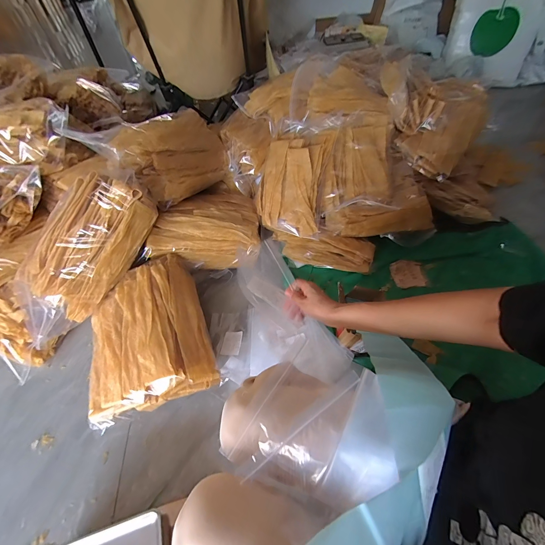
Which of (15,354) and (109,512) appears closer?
(109,512)

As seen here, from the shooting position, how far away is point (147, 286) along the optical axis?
2.497ft

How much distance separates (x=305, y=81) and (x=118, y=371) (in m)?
1.21

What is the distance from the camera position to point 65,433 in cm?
71.4

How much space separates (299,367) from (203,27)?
46.24 inches

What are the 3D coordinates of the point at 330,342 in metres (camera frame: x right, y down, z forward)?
(0.163, 0.198, 0.770)

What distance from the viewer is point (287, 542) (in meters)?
0.29

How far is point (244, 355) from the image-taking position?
809 mm

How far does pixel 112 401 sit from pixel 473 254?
1209mm

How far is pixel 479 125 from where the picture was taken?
0.99m

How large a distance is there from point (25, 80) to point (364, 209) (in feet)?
4.08

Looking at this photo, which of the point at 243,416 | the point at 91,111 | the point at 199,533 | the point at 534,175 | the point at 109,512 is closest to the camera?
the point at 199,533

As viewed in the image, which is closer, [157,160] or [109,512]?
[109,512]

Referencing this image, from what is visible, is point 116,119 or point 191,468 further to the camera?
point 116,119

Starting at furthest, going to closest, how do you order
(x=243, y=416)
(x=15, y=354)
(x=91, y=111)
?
1. (x=91, y=111)
2. (x=15, y=354)
3. (x=243, y=416)

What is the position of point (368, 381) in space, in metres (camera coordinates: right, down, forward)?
(0.132, 0.151, 0.375)

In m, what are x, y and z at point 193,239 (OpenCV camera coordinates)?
(-0.251, -0.104, 0.863)

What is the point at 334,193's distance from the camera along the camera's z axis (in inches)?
37.93

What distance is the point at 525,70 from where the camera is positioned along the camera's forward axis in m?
1.62

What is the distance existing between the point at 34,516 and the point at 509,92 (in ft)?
9.35

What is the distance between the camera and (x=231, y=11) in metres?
0.92

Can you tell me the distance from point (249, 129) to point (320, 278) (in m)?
0.64

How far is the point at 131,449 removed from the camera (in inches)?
27.40
